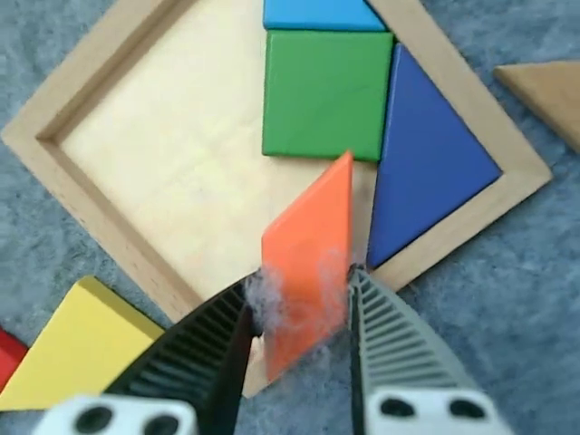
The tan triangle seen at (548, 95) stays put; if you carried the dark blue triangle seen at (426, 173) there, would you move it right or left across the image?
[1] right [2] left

[1]

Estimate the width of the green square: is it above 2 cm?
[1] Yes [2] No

[1]

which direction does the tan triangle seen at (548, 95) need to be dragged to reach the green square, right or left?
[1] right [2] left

[2]

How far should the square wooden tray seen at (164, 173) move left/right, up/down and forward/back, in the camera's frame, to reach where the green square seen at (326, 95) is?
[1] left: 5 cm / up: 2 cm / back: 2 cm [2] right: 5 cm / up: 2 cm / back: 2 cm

[2]

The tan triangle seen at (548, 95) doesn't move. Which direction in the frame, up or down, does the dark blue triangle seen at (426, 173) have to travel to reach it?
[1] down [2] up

[2]

